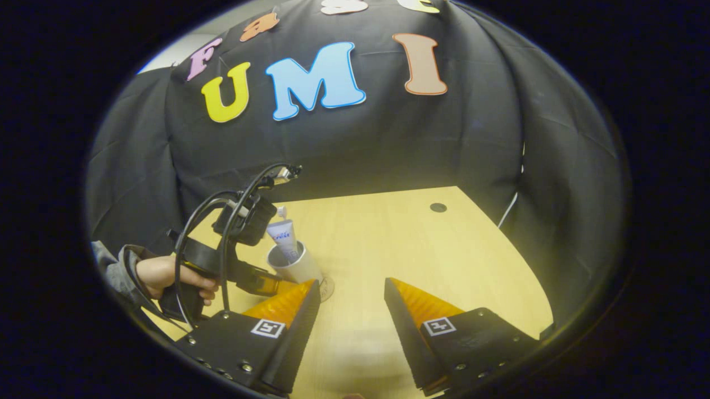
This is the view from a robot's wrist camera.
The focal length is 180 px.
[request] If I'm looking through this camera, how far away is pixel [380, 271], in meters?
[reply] Roughly 0.312 meters.
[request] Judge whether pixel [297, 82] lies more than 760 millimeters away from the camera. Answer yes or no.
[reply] no
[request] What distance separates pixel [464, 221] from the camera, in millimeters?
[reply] 416 millimeters or so.
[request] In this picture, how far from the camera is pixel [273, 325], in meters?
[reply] Maybe 0.064 meters.
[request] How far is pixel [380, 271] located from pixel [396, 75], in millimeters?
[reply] 603 millimeters
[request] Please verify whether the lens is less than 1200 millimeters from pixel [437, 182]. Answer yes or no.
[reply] yes
